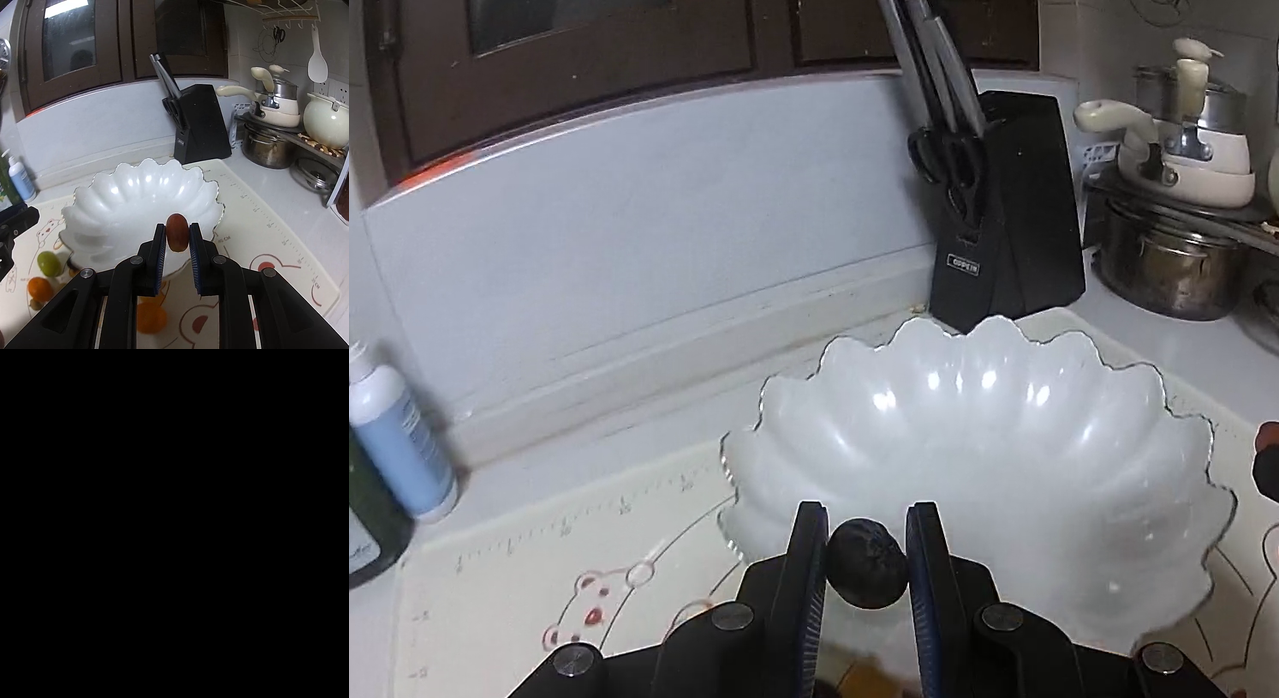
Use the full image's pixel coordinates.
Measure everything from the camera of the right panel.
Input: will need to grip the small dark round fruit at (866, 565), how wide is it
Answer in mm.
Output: Around 18 mm.
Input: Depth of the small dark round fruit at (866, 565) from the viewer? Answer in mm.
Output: Around 112 mm.
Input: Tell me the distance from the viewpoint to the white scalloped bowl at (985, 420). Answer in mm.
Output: Around 380 mm.
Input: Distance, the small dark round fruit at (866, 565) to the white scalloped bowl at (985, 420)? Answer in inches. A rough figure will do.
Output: Around 11 in.
